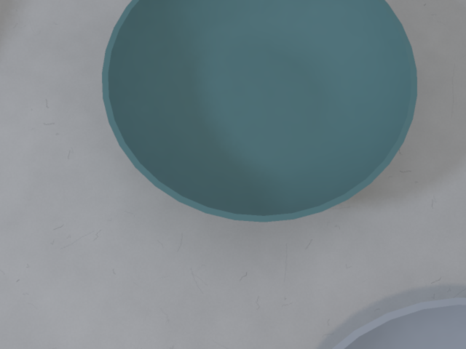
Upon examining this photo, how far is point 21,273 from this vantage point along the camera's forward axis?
0.35 metres

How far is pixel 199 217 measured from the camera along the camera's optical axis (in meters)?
0.36

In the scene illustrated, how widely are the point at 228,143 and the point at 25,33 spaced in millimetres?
131

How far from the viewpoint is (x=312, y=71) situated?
0.39m

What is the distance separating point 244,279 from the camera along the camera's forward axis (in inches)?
13.90

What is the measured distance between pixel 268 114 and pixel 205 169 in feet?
0.15

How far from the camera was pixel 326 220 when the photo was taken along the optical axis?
1.195ft

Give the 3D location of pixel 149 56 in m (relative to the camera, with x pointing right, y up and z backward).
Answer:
(-0.043, 0.061, -0.379)

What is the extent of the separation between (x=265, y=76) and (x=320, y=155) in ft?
0.18

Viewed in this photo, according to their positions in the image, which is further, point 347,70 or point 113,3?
point 113,3

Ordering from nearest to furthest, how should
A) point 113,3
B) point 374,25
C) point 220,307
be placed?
point 220,307
point 374,25
point 113,3

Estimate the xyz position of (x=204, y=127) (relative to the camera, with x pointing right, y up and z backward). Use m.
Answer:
(-0.014, 0.024, -0.378)

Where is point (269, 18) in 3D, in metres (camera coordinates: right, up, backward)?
(0.020, 0.085, -0.397)

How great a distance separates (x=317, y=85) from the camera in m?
0.39

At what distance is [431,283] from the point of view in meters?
0.35

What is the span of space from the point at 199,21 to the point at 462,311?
0.653ft

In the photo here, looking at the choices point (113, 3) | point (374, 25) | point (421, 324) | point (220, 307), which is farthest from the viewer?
point (113, 3)

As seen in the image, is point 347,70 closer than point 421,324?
No

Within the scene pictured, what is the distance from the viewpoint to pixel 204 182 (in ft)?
1.17

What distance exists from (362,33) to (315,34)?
0.03 metres

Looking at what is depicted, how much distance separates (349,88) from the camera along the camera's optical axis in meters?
0.38

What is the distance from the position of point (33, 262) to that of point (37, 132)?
7.0cm
